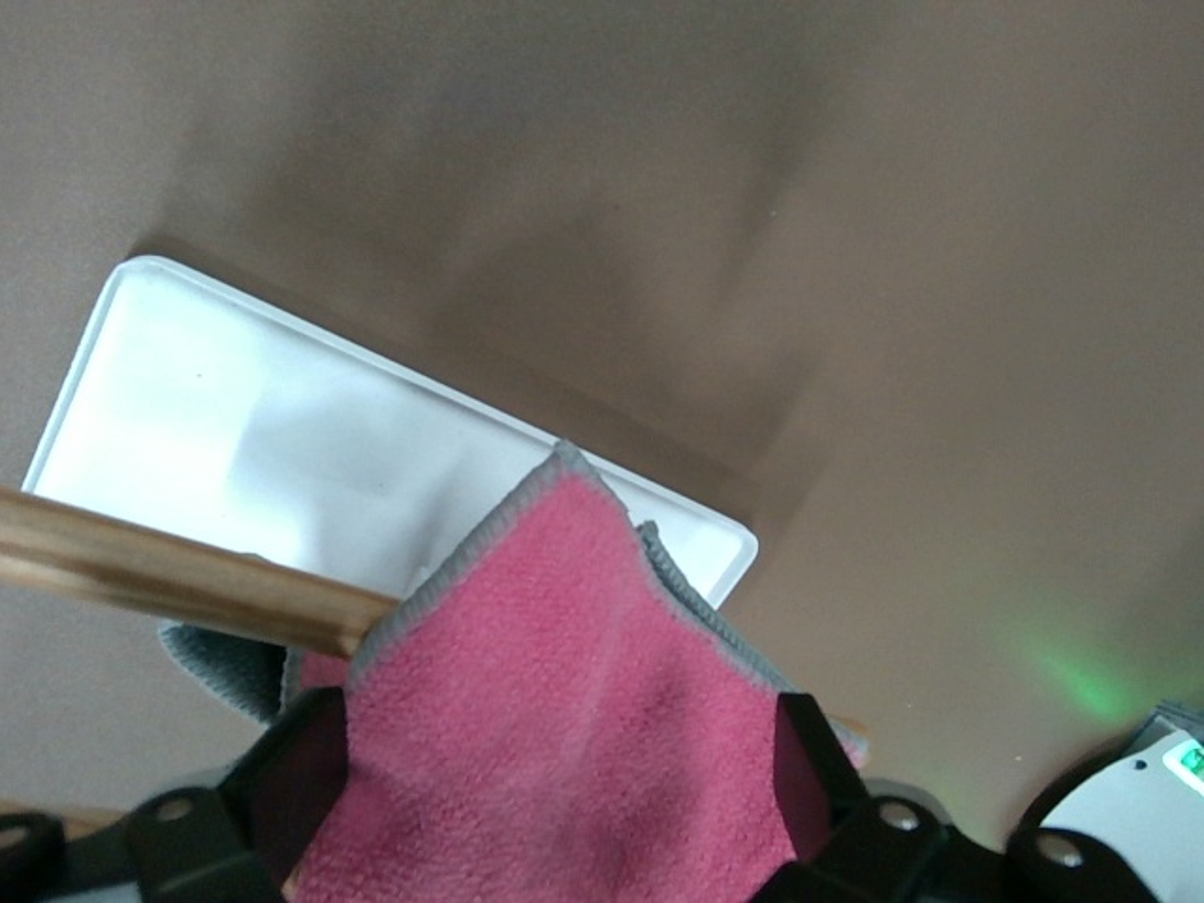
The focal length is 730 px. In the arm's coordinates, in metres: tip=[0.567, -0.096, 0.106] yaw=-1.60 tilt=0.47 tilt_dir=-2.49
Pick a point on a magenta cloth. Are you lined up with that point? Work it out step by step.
Magenta cloth: at (563, 697)
Going straight down, the gripper lands at: (560, 731)
Offset right in the picture ≈ 0.003 m
Offset up in the picture ≈ 0.006 m
Picture right, in the arm's axes = (cos(yaw), sin(yaw)) = (cos(-1.60), sin(-1.60)) = (-0.029, -1.000)
Picture up, in the arm's axes = (-sin(yaw), cos(yaw)) = (1.000, -0.029)
Move = offset right * picture right + offset up * picture up = 0.003 * (-0.029, -1.000) + 0.006 * (1.000, -0.029) = (0.006, -0.003) m
Target = tip + move = (0.567, -0.096) + (0.006, -0.003) = (0.573, -0.099) m
Distance to move = sqrt(0.006^2 + (-0.003)^2) = 0.007 m
Lined up (within 0.02 m)? 0.007 < 0.02, so yes
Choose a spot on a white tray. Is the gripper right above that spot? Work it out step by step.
White tray: at (285, 412)
Going straight down, the gripper lands at: (560, 731)
Offset right in the picture ≈ -0.055 m
Offset up in the picture ≈ 0.046 m
Picture right, in the arm's axes = (cos(yaw), sin(yaw)) = (cos(-1.60), sin(-1.60)) = (-0.029, -1.000)
Picture up, in the arm's axes = (-sin(yaw), cos(yaw)) = (1.000, -0.029)
Move = offset right * picture right + offset up * picture up = -0.055 * (-0.029, -1.000) + 0.046 * (1.000, -0.029) = (0.048, 0.054) m
Target = tip + move = (0.567, -0.096) + (0.048, 0.054) = (0.615, -0.042) m
Distance to move = sqrt(0.048^2 + 0.054^2) = 0.072 m
Lined up (within 0.02 m)? 0.072 >= 0.02, so no
